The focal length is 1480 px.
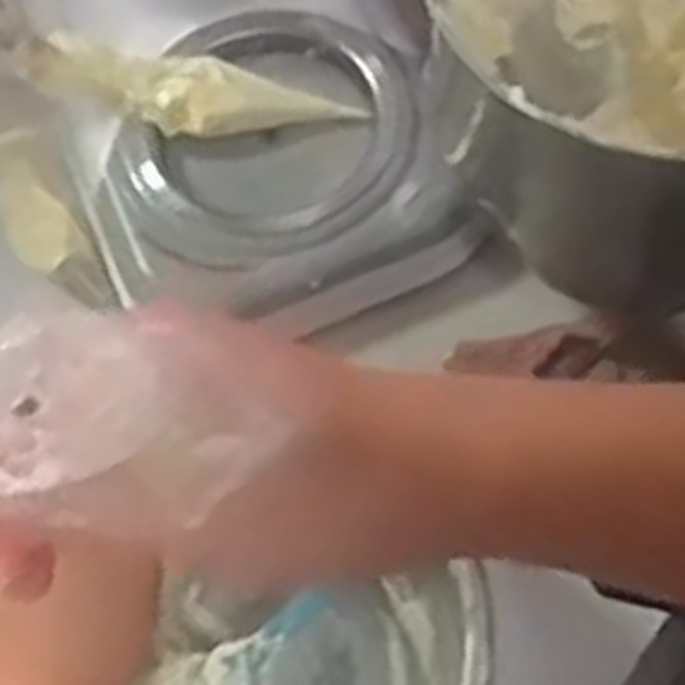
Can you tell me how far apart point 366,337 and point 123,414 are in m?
0.48

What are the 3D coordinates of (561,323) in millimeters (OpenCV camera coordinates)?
(116, -10, 777)

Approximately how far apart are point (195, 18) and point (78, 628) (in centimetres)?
51.1

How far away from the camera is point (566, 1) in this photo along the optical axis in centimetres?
80.3

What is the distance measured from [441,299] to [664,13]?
0.623 feet

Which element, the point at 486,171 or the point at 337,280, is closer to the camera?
the point at 486,171

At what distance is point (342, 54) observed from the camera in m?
0.82

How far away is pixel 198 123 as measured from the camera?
31.27 inches

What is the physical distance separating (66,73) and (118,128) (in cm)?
4.6

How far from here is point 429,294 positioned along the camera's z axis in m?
0.79

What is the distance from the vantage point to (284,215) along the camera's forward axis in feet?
2.57

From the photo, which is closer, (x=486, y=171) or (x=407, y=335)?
(x=486, y=171)

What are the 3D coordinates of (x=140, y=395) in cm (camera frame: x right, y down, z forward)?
(-4.1, 1.1, 30.6)

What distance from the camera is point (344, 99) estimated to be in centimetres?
80.8

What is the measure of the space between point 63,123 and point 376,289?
0.21 meters

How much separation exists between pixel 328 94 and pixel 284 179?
0.188ft

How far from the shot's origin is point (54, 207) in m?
0.82

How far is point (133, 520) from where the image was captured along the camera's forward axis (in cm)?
32.4

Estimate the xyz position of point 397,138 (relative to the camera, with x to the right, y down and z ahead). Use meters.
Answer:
(0.030, -0.110, 0.792)

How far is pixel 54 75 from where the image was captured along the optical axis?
2.586ft
